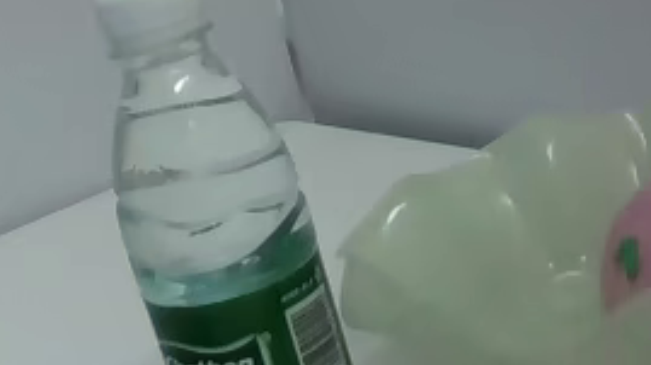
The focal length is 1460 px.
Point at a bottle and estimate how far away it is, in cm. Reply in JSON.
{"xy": [209, 201], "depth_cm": 43.7}
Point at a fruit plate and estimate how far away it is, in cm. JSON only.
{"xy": [473, 267], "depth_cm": 57.2}
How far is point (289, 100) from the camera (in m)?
0.992
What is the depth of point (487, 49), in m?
0.777
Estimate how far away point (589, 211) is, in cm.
58.2
